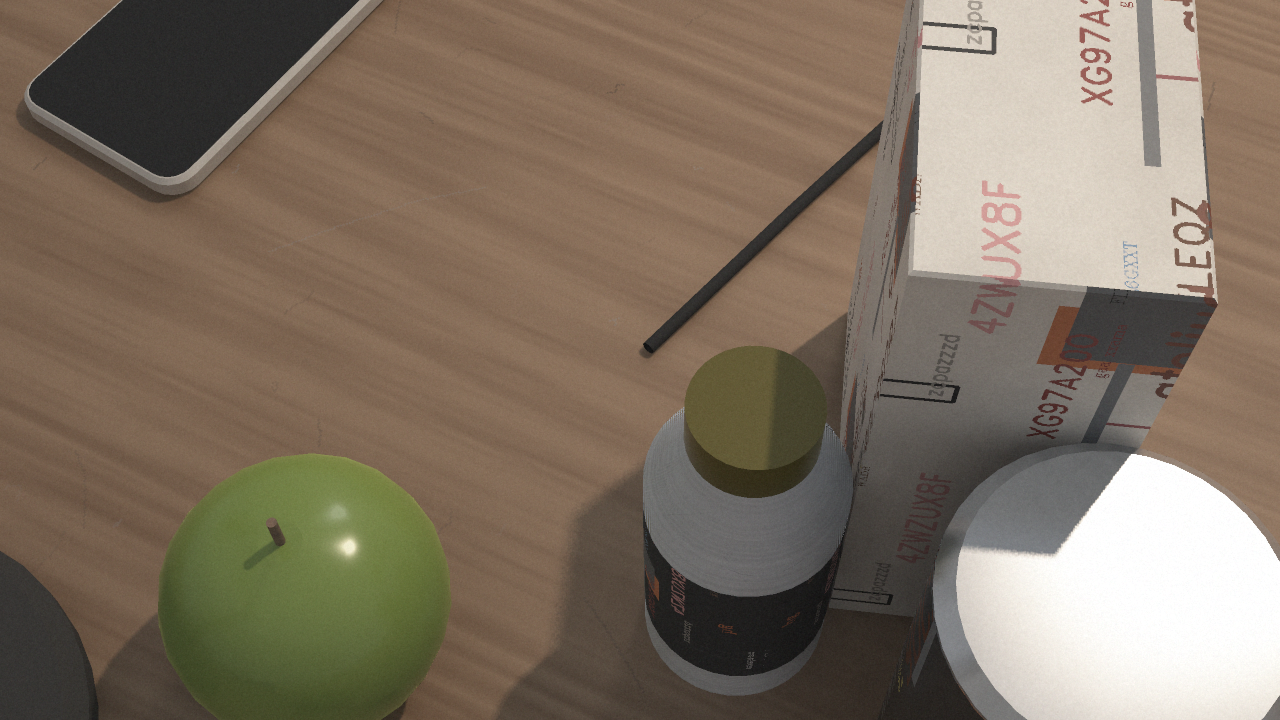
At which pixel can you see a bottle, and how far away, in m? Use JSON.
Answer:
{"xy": [743, 523], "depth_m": 0.348}

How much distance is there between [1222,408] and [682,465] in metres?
0.195

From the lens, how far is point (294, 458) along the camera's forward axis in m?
0.398

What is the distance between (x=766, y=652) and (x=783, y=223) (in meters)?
0.151

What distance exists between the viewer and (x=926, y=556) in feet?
1.311

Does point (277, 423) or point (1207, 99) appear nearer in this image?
point (277, 423)

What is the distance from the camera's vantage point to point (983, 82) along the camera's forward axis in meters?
0.320

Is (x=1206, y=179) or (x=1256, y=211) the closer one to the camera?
(x=1206, y=179)

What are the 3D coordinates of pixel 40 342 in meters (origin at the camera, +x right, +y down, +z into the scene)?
(-0.178, -0.005, 0.481)

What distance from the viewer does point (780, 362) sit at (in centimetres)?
34.5

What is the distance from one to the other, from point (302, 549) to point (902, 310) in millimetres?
154

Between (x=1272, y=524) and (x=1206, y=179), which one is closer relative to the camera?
(x=1206, y=179)

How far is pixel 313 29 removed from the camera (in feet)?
1.748

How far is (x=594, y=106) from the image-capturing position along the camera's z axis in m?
0.526

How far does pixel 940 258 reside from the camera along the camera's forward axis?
0.298 metres

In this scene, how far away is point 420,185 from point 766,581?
0.680ft

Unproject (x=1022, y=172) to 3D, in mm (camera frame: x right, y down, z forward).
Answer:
(73, -36, 308)

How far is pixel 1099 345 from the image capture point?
310mm
